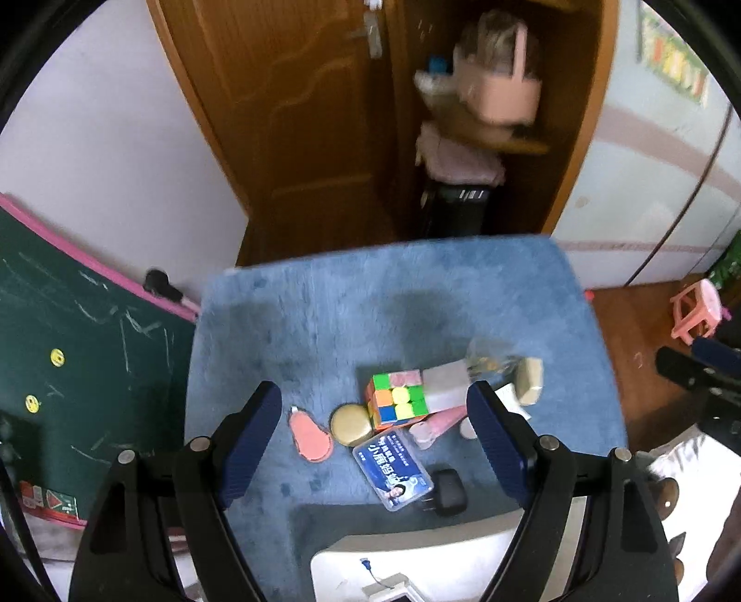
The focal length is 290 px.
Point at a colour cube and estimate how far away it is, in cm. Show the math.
Position in the image: (394, 396)
Edges: (390, 372), (401, 424)
Apparent size = √((401 - 390)² + (424 - 372)²) = 53 px
Real size ≈ 5.6 cm
Depth = focal length · real size / apparent size = 290 · 5.6 / 53 = 30.6 cm
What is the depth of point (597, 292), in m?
1.030
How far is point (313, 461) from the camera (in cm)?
30.1
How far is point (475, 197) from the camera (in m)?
0.866
